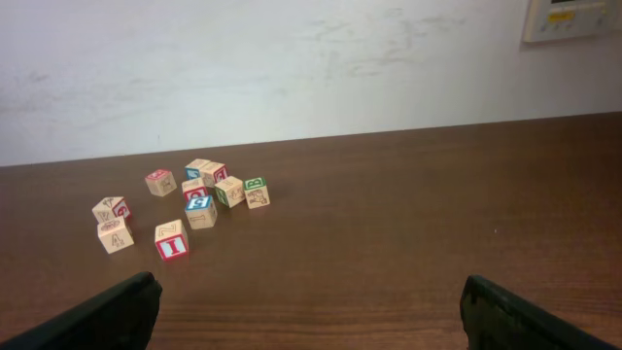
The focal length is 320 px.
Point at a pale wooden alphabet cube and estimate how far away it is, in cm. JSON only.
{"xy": [113, 229], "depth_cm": 38.0}
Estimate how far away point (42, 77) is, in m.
0.59
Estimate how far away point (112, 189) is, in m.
0.54
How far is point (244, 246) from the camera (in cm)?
37.2
